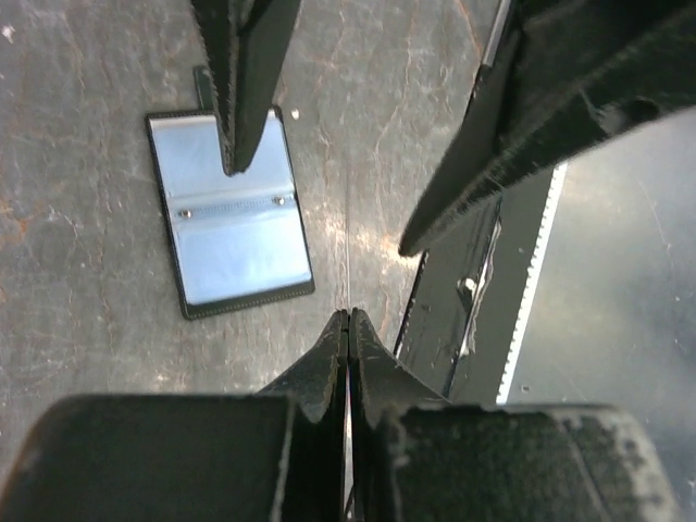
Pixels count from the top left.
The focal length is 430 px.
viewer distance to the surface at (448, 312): 39.7 cm
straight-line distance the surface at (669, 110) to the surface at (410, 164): 32.6 cm
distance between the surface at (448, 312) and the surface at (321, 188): 16.3 cm
